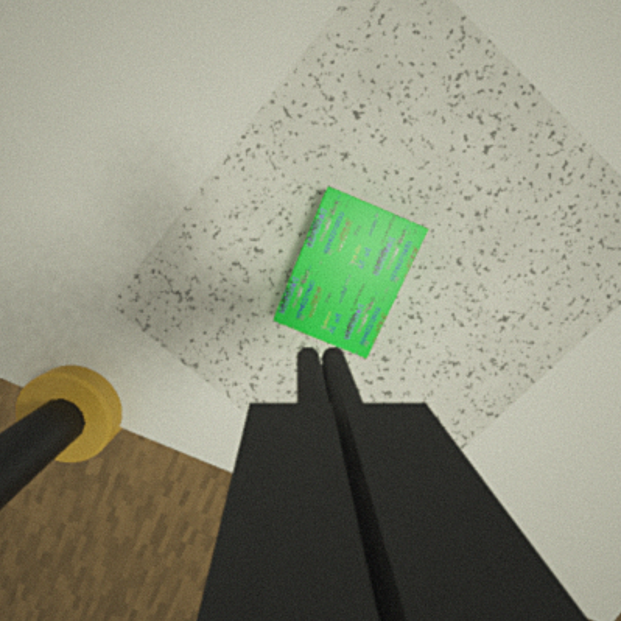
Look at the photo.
- which farther the box located at 349,273 or point 109,564: point 109,564
- estimated 3D distance, the box located at 349,273 to point 209,452 (centimeters): 22.4
- point 371,368 camera depth (centimeters): 33.5
- point 64,273 camera distance (centimeters): 31.2
- true distance point 371,368 to point 157,598 (centimeters): 152.4
- point 453,83 depth from viewpoint (centimeters): 28.7
- point 157,598 depth from viewpoint (centimeters): 130.3
